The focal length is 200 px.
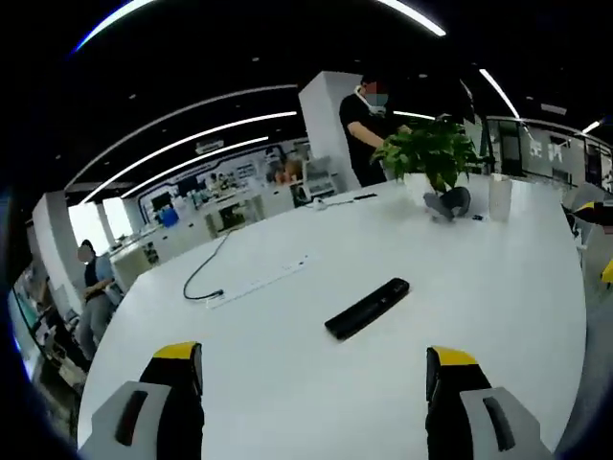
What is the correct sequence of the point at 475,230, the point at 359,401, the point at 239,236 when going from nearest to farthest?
the point at 359,401 → the point at 475,230 → the point at 239,236

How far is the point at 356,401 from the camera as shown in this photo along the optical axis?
166 mm

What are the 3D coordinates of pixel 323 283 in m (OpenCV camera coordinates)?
(0.012, 0.071, 0.387)

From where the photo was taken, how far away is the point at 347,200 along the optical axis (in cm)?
94.8

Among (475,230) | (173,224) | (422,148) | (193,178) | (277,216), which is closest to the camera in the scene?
(475,230)

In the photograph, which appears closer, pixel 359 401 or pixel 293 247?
pixel 359 401

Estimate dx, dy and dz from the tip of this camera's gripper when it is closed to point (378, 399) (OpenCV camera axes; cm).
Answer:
(6.8, 11.0, 3.7)

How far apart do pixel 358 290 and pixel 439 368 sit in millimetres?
274

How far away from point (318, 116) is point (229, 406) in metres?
3.525

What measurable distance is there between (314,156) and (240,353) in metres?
3.539

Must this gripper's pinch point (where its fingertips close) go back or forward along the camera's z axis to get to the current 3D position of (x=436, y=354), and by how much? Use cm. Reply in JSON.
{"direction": "back", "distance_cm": 4.3}

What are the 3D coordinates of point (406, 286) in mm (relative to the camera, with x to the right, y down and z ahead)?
(146, 64, 303)

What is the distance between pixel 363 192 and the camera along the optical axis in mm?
1052

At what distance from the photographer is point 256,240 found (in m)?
0.715

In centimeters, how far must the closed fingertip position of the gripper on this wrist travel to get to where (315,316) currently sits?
19.2

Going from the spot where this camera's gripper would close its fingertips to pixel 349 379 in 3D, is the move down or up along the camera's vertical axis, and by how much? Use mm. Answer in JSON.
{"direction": "down", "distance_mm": 101}

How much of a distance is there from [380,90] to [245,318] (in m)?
1.551

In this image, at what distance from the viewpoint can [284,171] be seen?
2.688 meters

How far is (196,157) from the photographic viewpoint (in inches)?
151.11

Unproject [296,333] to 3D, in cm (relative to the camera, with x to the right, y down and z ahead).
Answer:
(-3.0, 12.8, 28.1)

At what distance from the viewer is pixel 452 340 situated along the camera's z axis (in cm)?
19.4

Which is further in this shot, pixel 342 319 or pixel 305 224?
pixel 305 224

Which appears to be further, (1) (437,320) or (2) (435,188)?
(2) (435,188)

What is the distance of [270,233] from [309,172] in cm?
205.7

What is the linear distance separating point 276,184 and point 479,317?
108.23 inches

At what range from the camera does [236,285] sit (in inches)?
17.72

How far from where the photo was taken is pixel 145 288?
21.44 inches
